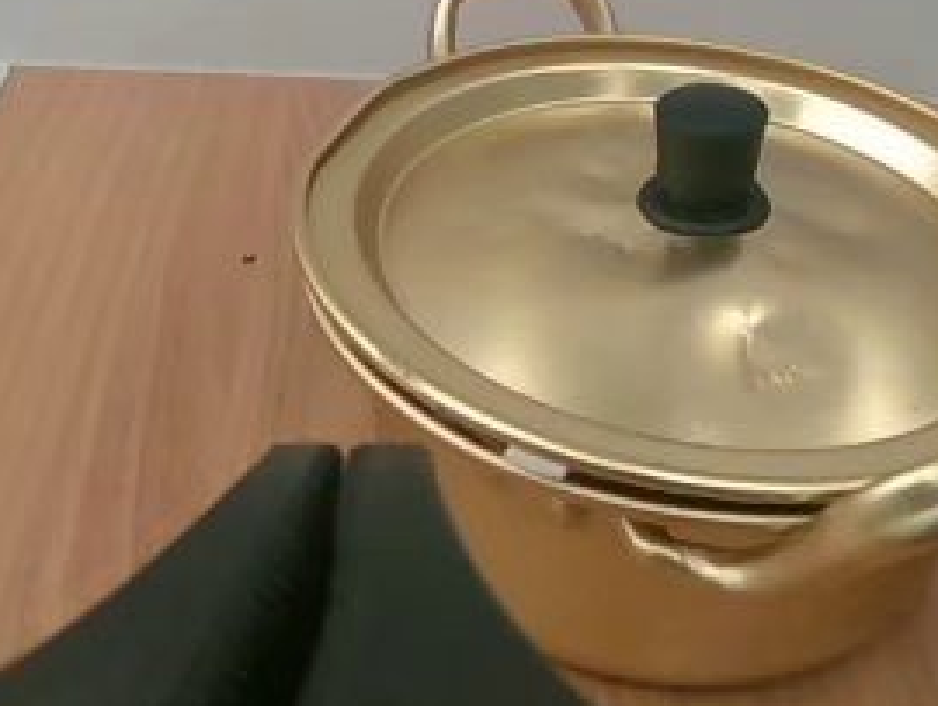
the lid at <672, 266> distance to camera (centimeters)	27
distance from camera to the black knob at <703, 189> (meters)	0.28
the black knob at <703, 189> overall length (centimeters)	3
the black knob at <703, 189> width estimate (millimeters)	21
